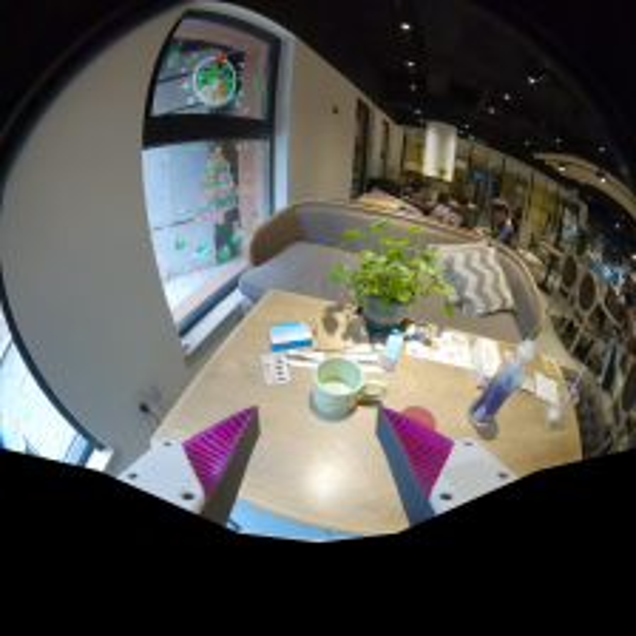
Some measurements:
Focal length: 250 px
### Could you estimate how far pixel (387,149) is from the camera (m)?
4.761 m

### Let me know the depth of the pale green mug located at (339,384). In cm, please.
54.7 cm

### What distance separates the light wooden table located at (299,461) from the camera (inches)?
15.7 in

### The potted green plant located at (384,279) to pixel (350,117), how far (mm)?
3250 mm

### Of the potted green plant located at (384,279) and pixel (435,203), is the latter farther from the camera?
yes

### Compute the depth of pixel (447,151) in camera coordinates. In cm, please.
366.6 cm

